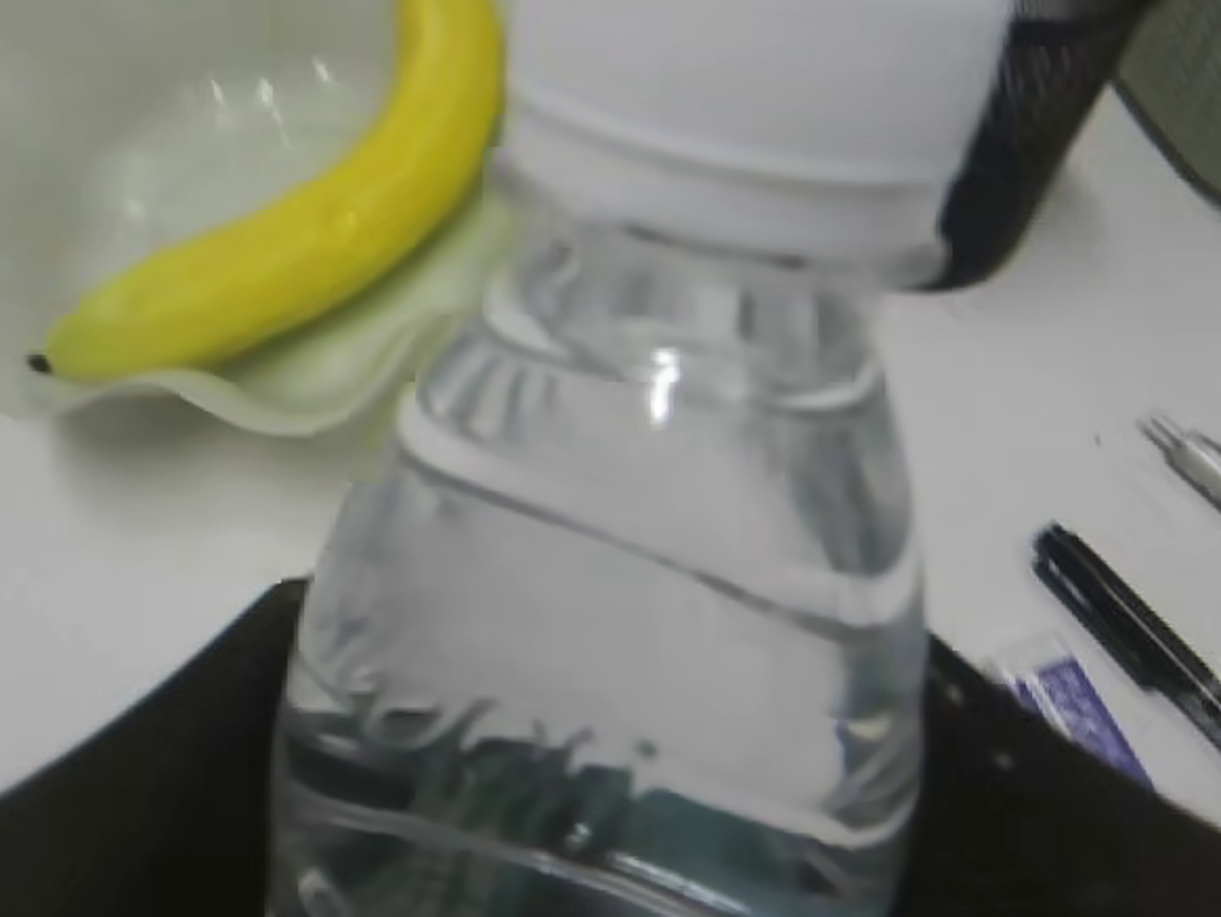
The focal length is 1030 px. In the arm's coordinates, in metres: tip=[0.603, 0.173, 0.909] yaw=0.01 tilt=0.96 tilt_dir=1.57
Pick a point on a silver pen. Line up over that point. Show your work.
Silver pen: at (1190, 452)
Spot straight below the gripper: (550, 859)
Gap right in the picture ≈ 0.176 m
Gap up in the picture ≈ 0.104 m
Picture right, in the arm's axes = (cos(yaw), sin(yaw)) = (cos(0.01), sin(0.01)) = (1.000, 0.010)
Picture up, in the arm's axes = (-sin(yaw), cos(yaw)) = (-0.010, 1.000)
Move = gap right × picture right + gap up × picture up = 0.176 × (1.000, 0.010) + 0.104 × (-0.010, 1.000) = (0.175, 0.106) m
Target = tip + move = (0.603, 0.173) + (0.175, 0.106) = (0.778, 0.279) m
Length of the move = √(0.175² + 0.106²) = 0.205 m
Lined up before the move (within 0.02 m)? 0.205 ≥ 0.02, so no
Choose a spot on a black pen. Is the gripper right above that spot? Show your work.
Black pen: at (1106, 605)
Spot straight below the gripper: (550, 859)
Gap right in the picture ≈ 0.140 m
Gap up in the picture ≈ 0.060 m
Picture right, in the arm's axes = (cos(yaw), sin(yaw)) = (cos(0.01), sin(0.01)) = (1.000, 0.010)
Picture up, in the arm's axes = (-sin(yaw), cos(yaw)) = (-0.010, 1.000)
Move = gap right × picture right + gap up × picture up = 0.140 × (1.000, 0.010) + 0.060 × (-0.010, 1.000) = (0.139, 0.061) m
Target = tip + move = (0.603, 0.173) + (0.139, 0.061) = (0.742, 0.234) m
Length of the move = √(0.139² + 0.061²) = 0.152 m
Lined up (within 0.02 m)? 0.152 ≥ 0.02, so no
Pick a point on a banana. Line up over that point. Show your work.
Banana: at (240, 284)
Spot straight below the gripper: (550, 859)
Gap right in the picture ≈ -0.087 m
Gap up in the picture ≈ 0.139 m
Picture right, in the arm's axes = (cos(yaw), sin(yaw)) = (cos(0.01), sin(0.01)) = (1.000, 0.010)
Picture up, in the arm's axes = (-sin(yaw), cos(yaw)) = (-0.010, 1.000)
Move = gap right × picture right + gap up × picture up = -0.087 × (1.000, 0.010) + 0.139 × (-0.010, 1.000) = (-0.088, 0.138) m
Target = tip + move = (0.603, 0.173) + (-0.088, 0.138) = (0.515, 0.311) m
Length of the move = √((-0.088)² + 0.138²) = 0.164 m
Lined up before the move (within 0.02 m)? 0.164 ≥ 0.02, so no
